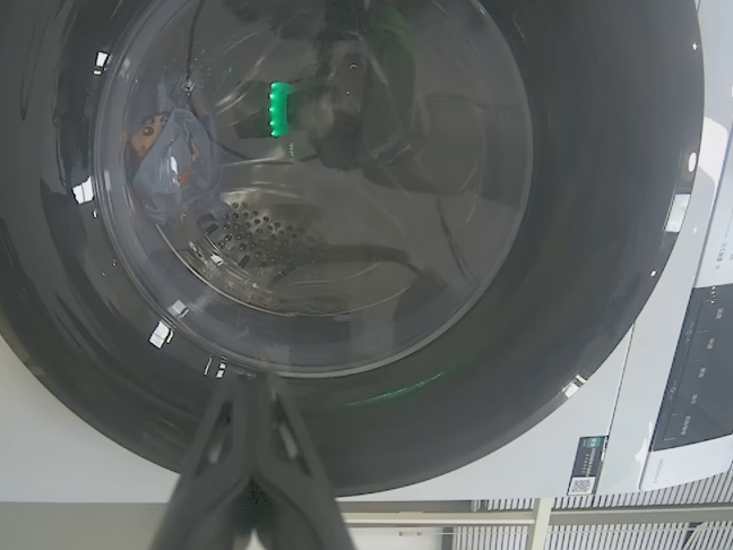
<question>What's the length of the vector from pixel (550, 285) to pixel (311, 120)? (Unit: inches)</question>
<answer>8.0 inches</answer>
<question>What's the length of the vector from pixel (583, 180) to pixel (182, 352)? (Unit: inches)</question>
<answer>12.0 inches</answer>
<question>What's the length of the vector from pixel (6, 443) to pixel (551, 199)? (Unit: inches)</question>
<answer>19.8 inches</answer>
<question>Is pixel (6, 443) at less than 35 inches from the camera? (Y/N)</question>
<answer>Y</answer>
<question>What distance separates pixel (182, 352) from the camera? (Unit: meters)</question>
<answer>0.416 meters or so.</answer>
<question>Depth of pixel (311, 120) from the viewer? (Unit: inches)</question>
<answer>Somewhere near 16.0 inches.</answer>
